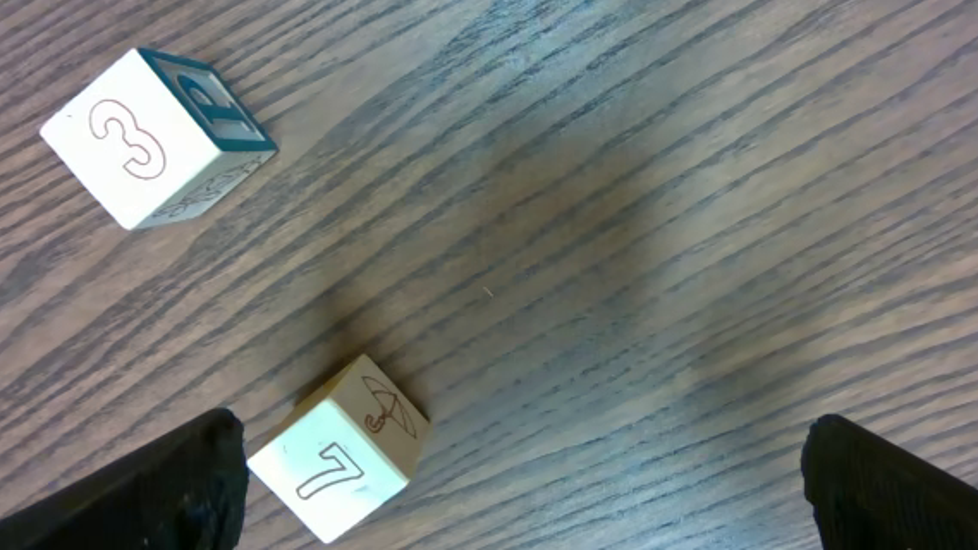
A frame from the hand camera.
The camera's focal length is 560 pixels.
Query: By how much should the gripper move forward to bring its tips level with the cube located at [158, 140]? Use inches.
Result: about 1.9 inches
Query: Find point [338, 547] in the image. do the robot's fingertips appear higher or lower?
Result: higher
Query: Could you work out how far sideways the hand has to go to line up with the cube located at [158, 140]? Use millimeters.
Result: 84 millimeters left
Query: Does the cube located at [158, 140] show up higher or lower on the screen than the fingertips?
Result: higher
